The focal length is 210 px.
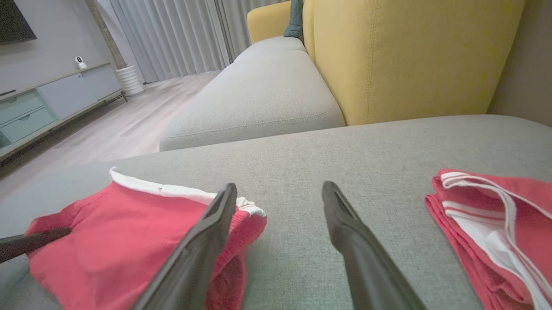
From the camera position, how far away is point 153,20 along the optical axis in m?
3.13

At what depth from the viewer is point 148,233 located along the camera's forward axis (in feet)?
0.72

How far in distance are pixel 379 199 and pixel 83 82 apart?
3.06m

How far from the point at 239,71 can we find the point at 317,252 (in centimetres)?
104.8

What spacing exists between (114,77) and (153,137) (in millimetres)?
1774

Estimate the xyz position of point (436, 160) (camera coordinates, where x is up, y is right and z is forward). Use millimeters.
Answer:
(14, 202, 264)

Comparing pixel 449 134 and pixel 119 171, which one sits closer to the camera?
pixel 449 134

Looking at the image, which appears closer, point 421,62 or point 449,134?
point 449,134

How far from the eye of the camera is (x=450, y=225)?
0.18 m

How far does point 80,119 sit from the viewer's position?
2.45m

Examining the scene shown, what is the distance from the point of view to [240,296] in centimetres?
17.0

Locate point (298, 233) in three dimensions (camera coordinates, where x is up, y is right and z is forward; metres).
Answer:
(-0.061, 0.021, 0.209)

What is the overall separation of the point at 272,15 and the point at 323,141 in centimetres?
253.8

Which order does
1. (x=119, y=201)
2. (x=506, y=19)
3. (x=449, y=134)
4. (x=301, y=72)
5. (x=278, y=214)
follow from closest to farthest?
(x=278, y=214)
(x=119, y=201)
(x=449, y=134)
(x=506, y=19)
(x=301, y=72)

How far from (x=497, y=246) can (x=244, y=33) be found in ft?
12.47

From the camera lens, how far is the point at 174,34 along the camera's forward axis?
323.8 centimetres

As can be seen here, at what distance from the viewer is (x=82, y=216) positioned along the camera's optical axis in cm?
26.6

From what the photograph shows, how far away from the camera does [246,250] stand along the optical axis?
0.20 meters

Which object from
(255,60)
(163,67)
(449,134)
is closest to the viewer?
(449,134)

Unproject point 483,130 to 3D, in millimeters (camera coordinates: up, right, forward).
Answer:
(64, 318, 314)

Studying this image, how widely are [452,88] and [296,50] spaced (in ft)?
3.74

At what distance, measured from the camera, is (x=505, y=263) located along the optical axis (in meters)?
0.14

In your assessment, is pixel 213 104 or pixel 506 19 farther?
pixel 213 104
